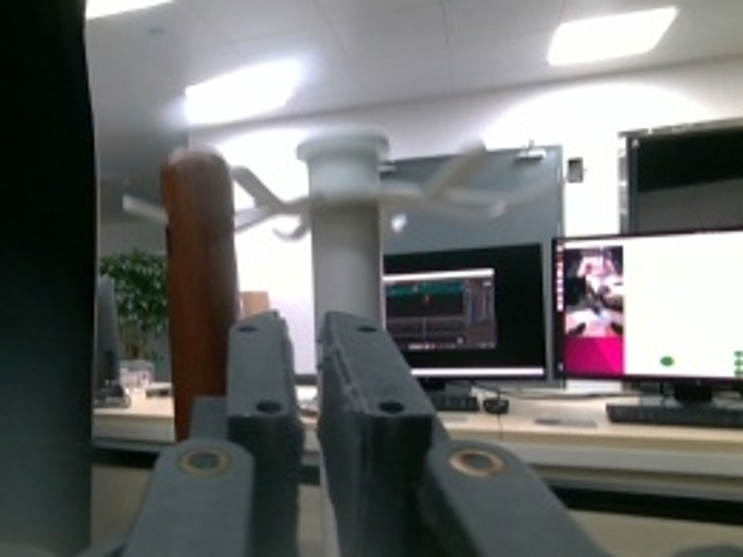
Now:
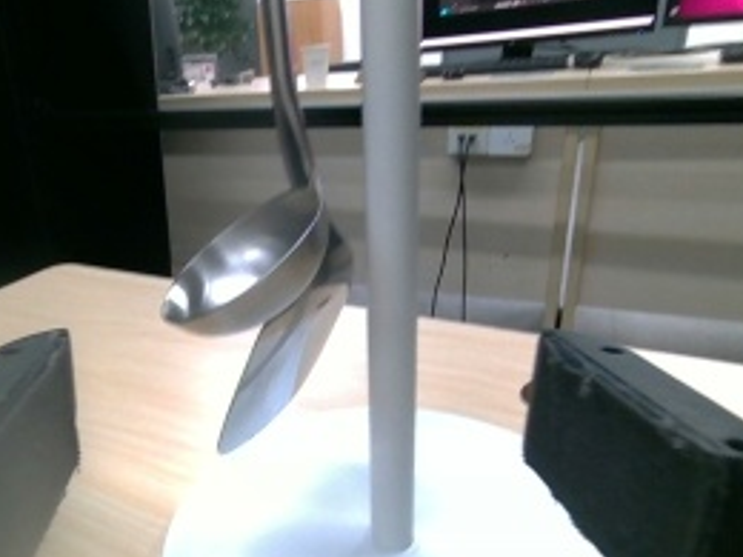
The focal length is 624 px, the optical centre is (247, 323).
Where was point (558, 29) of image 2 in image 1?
[466, 371]
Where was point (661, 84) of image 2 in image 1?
[565, 442]
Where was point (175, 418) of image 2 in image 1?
out of view
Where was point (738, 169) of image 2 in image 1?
[648, 522]
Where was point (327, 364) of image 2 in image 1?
out of view
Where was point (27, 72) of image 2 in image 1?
out of view
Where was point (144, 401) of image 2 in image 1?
out of view
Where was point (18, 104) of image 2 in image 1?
out of view
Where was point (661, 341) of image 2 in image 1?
out of view
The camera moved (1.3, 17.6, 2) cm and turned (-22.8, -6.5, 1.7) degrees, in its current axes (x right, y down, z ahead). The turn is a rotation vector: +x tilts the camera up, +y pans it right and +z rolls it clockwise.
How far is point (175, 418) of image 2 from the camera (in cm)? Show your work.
Match in image 1: out of view, so can't triangulate
Depth ≈ 40.3 cm
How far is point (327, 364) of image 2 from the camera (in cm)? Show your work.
Match in image 1: out of view, so can't triangulate
Depth ≈ 44.9 cm
